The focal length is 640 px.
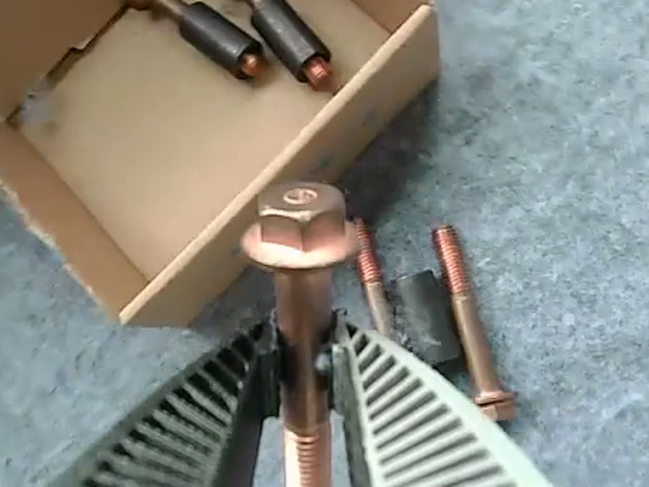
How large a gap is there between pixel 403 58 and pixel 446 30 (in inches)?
2.03

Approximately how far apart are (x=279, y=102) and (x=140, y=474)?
0.20m

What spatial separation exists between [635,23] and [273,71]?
14.4 centimetres

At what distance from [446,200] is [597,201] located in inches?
2.18

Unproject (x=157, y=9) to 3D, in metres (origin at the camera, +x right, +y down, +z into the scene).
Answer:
(-0.073, -0.102, 0.279)

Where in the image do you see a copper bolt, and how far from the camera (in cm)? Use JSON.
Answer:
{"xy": [297, 232], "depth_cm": 11.1}

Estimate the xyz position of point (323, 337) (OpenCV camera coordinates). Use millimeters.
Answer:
(0, 18, 125)

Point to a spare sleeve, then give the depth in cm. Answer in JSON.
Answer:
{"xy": [424, 316], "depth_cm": 23.2}

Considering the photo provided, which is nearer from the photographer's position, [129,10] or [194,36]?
[194,36]

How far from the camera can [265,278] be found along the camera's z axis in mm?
262

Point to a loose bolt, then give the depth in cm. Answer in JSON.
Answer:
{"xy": [464, 316], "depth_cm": 23.4}

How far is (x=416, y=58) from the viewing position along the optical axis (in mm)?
229

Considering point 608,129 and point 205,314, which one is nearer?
point 608,129

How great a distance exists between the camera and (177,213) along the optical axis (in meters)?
0.27

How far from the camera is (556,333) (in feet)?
0.77

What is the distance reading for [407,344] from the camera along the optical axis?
23.7 cm

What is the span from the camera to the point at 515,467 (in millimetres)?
87

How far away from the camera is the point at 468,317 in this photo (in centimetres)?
23.4

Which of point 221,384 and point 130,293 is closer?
point 221,384

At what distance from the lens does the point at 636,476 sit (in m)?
0.22
